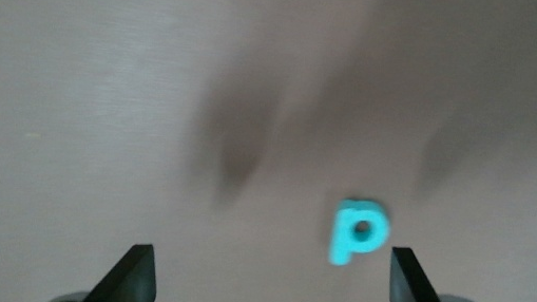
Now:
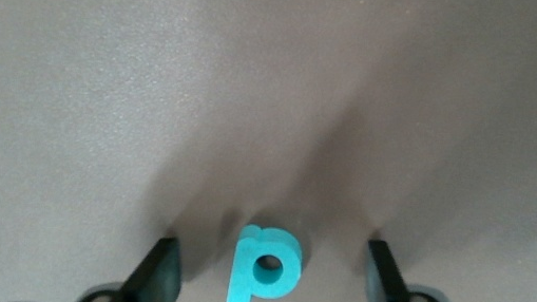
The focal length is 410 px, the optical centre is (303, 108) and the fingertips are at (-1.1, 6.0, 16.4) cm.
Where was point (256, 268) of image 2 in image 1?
[353, 231]
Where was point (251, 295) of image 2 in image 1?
[350, 251]
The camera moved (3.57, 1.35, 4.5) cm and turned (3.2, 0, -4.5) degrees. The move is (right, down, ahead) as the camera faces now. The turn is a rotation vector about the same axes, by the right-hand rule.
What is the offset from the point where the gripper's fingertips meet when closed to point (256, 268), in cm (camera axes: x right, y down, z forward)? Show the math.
Match in image 1: (353, 231)
Lens distortion: small
Without the rotation = (353, 231) rotated by (-3.2, 0, 4.5) degrees = (343, 260)
Disparity in x = 343 - 256 = 87 px
Pixels from centre = 343 - 303 = 40 px
Depth = (focal length · move right - pixels from centre · move ahead) / disparity = (410 · 3.57 - 40 · 4.5) / 87 = (1463.7 - 180) / 87 = 1283.7 / 87 = 14.8 cm
Right of the camera = (x - centre x) · depth / focal length = (256 - 303) · 14.8 / 410 = -1.7 cm
Down from the camera = (y - centre y) · depth / focal length = (268 - 108) · 14.8 / 410 = 5.8 cm
From the fingertips = (right, down, depth) - fingertips = (-1.7, 5.8, 14.8) - (-1.1, 6.0, 16.4) = (-0.6, -0.2, -1.6) cm
If I closed now, would that point be between the fingertips? yes
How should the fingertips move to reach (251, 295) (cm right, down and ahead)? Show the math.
Match in image 1: (350, 251)
Lens distortion: small
Without the rotation = (350, 251) rotated by (-3.2, 0, 4.5) degrees = (338, 281)
Disparity in x = 338 - 251 = 87 px
Pixels from centre = 338 - 303 = 35 px
Depth = (focal length · move right - pixels from centre · move ahead) / disparity = (410 · 3.57 - 35 · 4.5) / 87 = (1463.7 - 157.5) / 87 = 1306.2 / 87 = 15.0 cm
Right of the camera = (x - centre x) · depth / focal length = (251 - 303) · 15.0 / 410 = -1.9 cm
Down from the camera = (y - centre y) · depth / focal length = (295 - 108) · 15.0 / 410 = 6.8 cm
From the fingertips = (right, down, depth) - fingertips = (-1.9, 6.8, 15.0) - (-1.1, 6.0, 16.4) = (-0.8, 0.8, -1.4) cm
If I closed now, would that point be between the fingertips? yes
